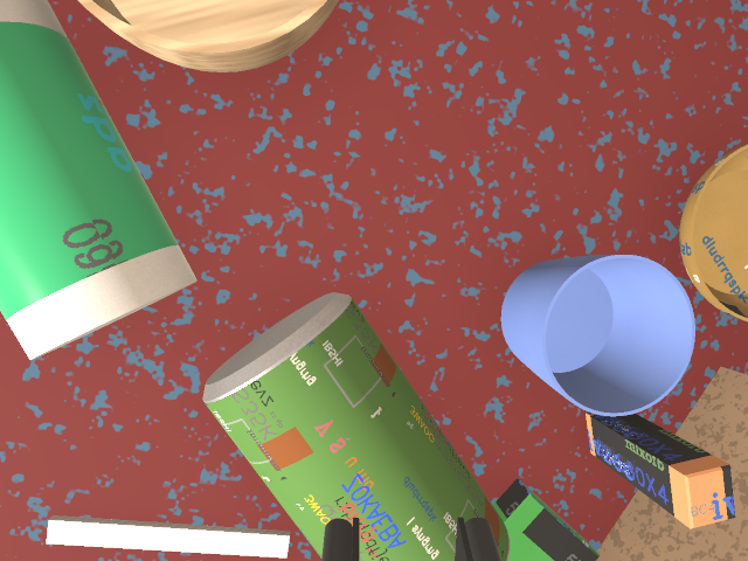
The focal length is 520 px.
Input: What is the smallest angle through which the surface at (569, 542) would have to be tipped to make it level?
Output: 0°
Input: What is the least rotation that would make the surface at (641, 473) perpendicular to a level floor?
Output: 0°
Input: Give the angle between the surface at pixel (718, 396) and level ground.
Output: 90°
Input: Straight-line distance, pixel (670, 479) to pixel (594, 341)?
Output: 2.7 in
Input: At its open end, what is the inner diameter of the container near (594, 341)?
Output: 2.3 in
